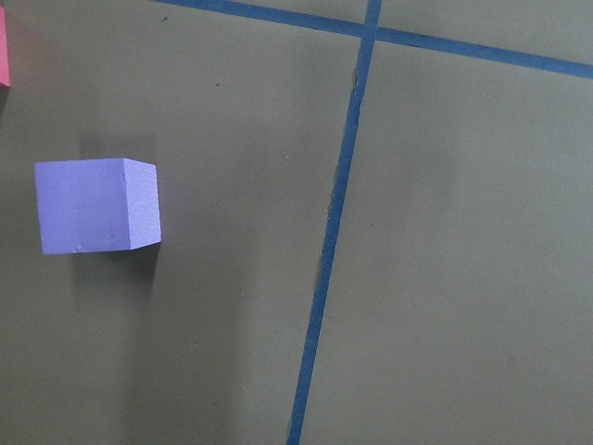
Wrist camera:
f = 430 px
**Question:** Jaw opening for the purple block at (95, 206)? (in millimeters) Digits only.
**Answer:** 83

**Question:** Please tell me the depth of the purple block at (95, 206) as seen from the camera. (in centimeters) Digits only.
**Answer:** 28.0

